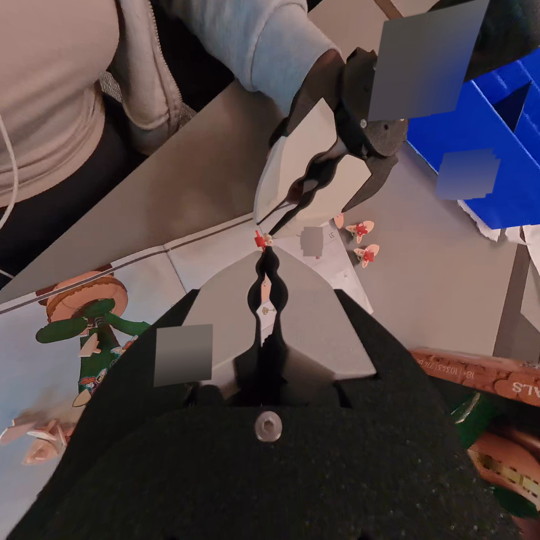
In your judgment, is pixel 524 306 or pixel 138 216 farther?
pixel 524 306

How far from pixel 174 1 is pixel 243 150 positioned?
16.0 centimetres

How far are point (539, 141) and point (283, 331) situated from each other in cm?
67.3

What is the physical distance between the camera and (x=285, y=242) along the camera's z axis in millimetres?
267

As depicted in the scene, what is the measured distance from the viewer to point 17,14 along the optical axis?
5.08 inches

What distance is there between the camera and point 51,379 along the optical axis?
176mm

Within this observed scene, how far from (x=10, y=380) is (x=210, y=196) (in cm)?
21.9

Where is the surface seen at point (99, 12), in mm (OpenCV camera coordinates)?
(-124, -187, 164)

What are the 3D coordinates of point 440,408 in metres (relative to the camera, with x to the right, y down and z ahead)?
(0.042, 0.035, 0.056)

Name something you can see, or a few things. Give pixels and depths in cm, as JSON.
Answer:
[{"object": "booklet", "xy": [73, 336], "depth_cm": 18.5}, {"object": "cream pin", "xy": [267, 238], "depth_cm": 14.7}]

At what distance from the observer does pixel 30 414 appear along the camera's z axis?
16.9 centimetres

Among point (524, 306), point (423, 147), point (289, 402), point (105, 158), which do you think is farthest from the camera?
point (524, 306)

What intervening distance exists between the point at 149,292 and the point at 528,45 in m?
0.283

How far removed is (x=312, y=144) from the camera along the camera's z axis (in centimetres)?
15.2

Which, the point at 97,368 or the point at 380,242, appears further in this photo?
the point at 380,242

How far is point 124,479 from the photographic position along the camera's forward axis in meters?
0.042

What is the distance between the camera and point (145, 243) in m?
0.214

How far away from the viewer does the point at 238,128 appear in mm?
267
